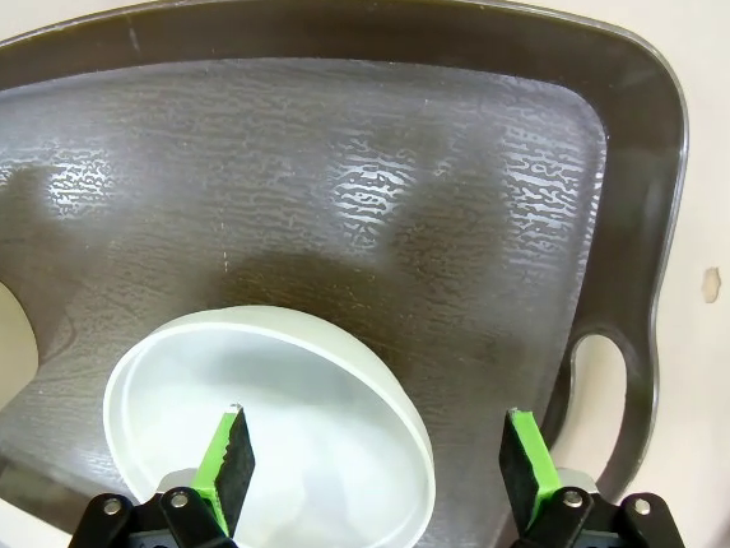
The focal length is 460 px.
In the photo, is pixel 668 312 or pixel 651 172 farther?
pixel 668 312

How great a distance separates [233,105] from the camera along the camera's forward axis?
151mm

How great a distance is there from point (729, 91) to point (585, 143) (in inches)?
2.73

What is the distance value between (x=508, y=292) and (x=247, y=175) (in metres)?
0.102

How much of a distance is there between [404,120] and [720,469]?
0.777ft

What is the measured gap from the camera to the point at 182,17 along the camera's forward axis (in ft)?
0.407

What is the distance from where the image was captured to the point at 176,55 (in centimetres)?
14.4

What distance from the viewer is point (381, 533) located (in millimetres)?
149

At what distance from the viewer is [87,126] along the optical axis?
6.26 inches

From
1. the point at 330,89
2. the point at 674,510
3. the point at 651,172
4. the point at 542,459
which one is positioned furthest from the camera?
the point at 674,510

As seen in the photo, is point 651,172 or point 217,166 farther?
point 217,166

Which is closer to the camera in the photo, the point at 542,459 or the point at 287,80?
the point at 542,459

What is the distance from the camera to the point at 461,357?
0.566 ft

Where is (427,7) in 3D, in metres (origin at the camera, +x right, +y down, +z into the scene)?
(0.017, -0.075, 0.114)

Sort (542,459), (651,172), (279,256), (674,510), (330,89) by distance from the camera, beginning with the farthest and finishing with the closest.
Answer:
(674,510)
(279,256)
(330,89)
(651,172)
(542,459)

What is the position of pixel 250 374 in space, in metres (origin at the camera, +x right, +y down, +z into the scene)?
(-0.042, 0.037, 0.165)

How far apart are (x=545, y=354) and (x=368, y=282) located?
7.4 centimetres

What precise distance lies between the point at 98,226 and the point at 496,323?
0.166m

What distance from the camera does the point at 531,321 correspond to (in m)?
0.164

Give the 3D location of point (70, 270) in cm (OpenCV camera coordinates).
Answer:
(-13.5, -0.3, 18.3)

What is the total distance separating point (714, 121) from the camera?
13.1 centimetres

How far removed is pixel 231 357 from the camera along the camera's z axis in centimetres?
16.2
